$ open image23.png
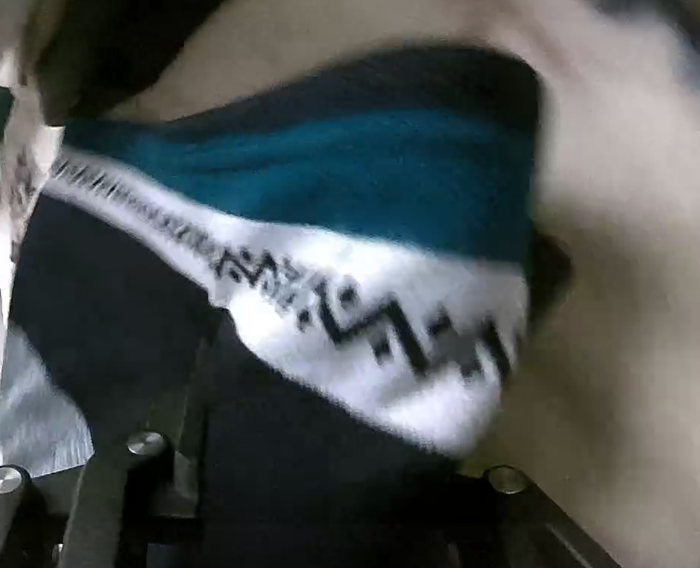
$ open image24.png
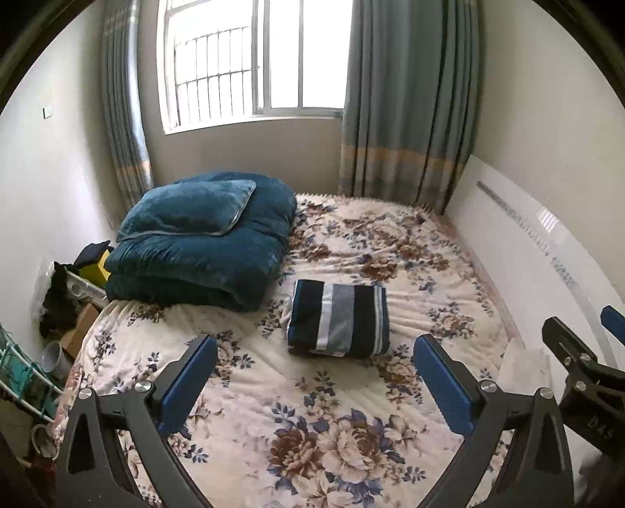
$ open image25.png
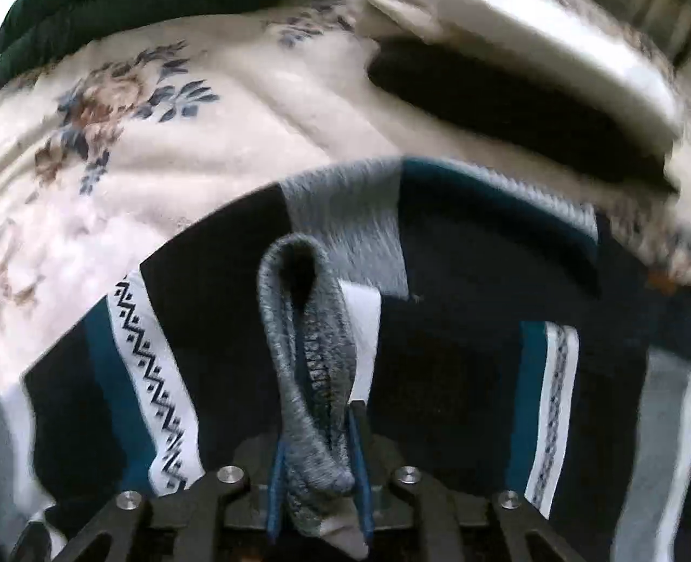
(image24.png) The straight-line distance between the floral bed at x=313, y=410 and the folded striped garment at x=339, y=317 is eleven inches.
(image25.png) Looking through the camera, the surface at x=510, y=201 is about six inches away.
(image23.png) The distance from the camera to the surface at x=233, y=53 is seven inches.
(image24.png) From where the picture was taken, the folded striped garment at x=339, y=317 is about twenty-seven inches away.
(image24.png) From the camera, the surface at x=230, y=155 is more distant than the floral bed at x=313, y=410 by thirty-five inches.
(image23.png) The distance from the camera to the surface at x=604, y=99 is four inches.
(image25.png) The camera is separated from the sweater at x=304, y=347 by four inches.
